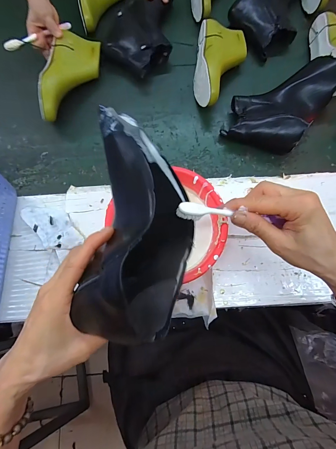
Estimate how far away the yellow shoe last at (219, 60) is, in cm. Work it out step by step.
Edges: (215, 20), (205, 107)
Physical span across the line of sight ≈ 19.7 cm
Apparent span = √((215 − 205)² + (107 − 20)²) = 88 px
Focal length ≈ 250 px
Depth = focal length × physical span ÷ apparent span = 250 × 19.7 ÷ 88 = 56.0 cm
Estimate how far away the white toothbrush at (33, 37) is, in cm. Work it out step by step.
Edges: (3, 48), (71, 25)
Physical span across the line of sight ≈ 16.6 cm
Apparent span = √((71 − 3)² + (48 − 25)²) = 72 px
Depth = focal length × physical span ÷ apparent span = 250 × 16.6 ÷ 72 = 57.6 cm
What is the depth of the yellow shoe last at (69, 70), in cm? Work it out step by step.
Edges: (84, 38), (49, 122)
Physical span across the line of sight ≈ 20.6 cm
Apparent span = √((84 − 49)² + (122 − 38)²) = 91 px
Depth = focal length × physical span ÷ apparent span = 250 × 20.6 ÷ 91 = 56.6 cm
